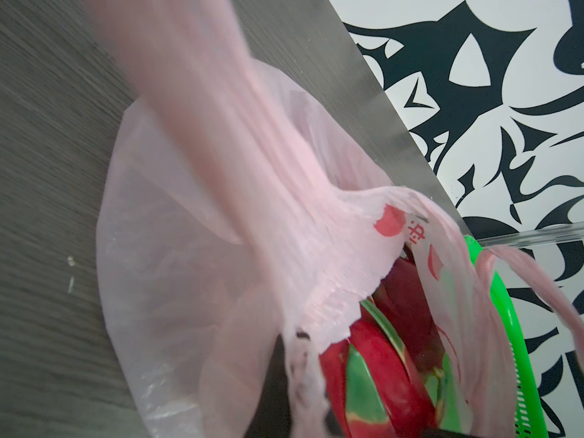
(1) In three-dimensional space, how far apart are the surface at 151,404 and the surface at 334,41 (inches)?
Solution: 19.7 in
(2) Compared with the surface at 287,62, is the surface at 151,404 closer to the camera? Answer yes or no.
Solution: yes
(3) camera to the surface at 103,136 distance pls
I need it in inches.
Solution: 5.7 in
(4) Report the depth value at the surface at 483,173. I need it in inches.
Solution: 27.2 in
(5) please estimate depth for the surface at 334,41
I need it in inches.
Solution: 16.4 in
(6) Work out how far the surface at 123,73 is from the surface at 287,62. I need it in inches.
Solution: 7.8 in
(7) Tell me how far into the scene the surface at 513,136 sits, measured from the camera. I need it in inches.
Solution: 23.5 in
